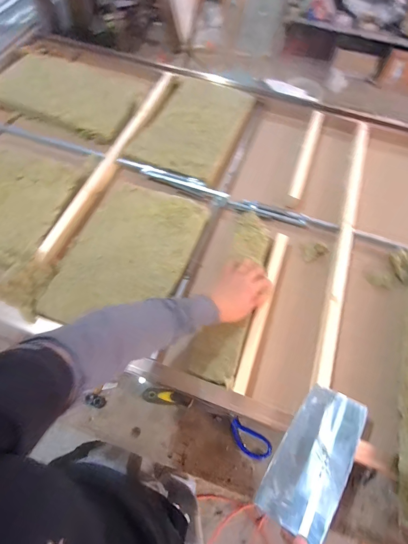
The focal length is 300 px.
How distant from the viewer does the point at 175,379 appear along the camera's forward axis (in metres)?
0.629

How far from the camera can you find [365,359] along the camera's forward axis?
25.75 inches

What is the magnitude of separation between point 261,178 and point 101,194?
0.443m

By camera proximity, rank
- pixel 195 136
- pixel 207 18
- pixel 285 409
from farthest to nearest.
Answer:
pixel 207 18
pixel 195 136
pixel 285 409

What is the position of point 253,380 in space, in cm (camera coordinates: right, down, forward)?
(10.6, 23.0, 63.1)

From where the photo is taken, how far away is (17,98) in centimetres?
96.4

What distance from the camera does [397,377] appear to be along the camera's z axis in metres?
0.610

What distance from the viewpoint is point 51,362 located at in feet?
0.954

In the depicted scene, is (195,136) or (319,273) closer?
(319,273)

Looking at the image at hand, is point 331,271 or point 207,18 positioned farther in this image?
point 207,18

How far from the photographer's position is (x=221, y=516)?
3.940ft

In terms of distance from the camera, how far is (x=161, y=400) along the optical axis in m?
0.659

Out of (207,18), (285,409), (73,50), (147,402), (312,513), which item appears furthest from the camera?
(207,18)

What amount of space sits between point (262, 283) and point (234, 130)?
0.558 metres

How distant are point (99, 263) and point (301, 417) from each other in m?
0.510

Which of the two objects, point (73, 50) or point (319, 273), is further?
point (73, 50)

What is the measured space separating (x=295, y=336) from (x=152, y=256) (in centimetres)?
37.2

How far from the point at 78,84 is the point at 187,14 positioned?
186.4 centimetres

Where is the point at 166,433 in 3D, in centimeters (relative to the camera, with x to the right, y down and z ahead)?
(-8.1, 34.9, 64.5)

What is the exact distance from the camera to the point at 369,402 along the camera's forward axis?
0.619m

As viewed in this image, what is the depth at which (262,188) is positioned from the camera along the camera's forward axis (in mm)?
817

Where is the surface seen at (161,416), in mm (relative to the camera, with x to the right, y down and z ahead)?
(-92, 317, 653)

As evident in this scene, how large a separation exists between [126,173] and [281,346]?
598 mm
